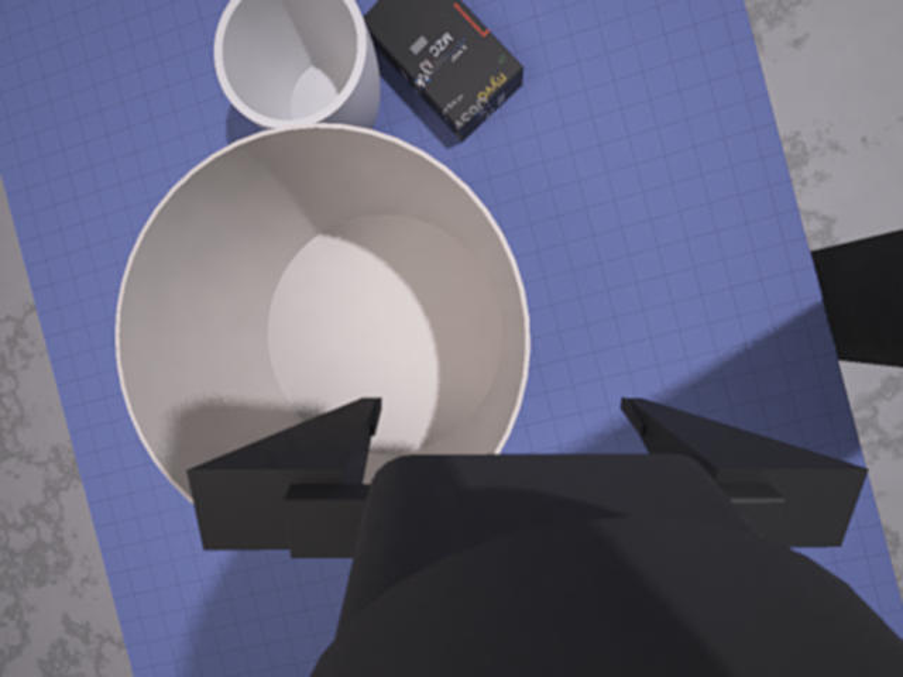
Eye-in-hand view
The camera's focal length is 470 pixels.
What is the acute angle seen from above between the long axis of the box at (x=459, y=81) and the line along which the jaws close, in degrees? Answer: approximately 48°
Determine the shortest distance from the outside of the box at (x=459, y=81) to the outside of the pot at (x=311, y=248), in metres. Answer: approximately 0.051 meters
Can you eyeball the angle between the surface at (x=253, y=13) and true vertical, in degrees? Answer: approximately 2°
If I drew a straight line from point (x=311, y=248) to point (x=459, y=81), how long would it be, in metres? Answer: approximately 0.136 meters
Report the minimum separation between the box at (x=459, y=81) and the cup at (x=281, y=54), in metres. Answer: approximately 0.009 meters
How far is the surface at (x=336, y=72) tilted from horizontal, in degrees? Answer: approximately 0°
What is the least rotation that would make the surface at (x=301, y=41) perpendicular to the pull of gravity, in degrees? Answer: approximately 77°
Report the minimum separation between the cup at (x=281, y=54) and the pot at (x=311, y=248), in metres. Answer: approximately 0.024 meters
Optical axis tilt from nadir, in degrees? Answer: approximately 7°
